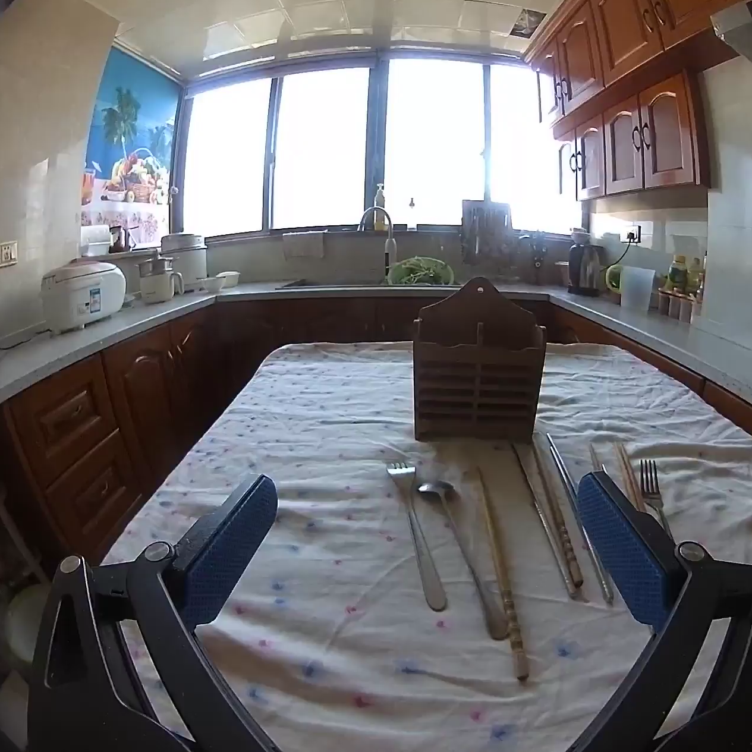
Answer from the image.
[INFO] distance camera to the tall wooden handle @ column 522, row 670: 15.5 cm
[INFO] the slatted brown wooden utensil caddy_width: 14.3 cm
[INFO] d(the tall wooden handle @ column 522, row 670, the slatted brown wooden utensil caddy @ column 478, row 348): 30.6 cm
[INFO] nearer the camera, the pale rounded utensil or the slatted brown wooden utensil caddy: the pale rounded utensil
